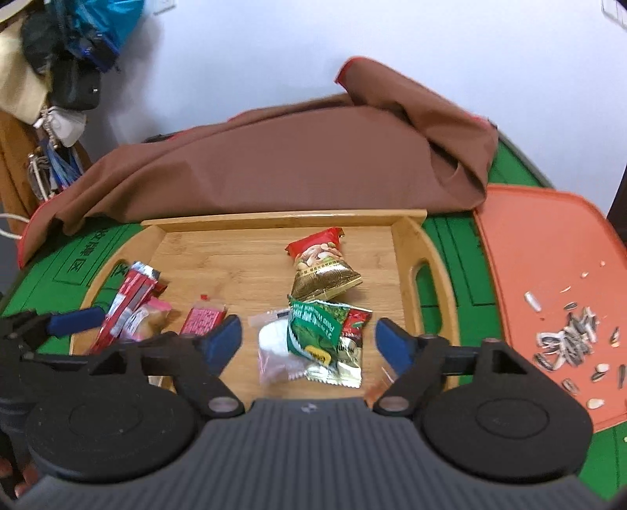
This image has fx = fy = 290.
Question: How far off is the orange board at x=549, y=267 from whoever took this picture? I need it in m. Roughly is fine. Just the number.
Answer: 0.26

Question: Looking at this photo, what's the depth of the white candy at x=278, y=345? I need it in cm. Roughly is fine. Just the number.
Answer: 21

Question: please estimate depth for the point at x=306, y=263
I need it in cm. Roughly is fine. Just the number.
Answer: 25

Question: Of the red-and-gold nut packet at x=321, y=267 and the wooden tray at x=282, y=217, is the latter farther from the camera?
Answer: yes

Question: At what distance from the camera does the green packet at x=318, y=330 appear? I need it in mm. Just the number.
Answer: 203

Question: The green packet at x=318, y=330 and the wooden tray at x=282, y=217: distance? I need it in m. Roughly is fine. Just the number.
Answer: 0.17

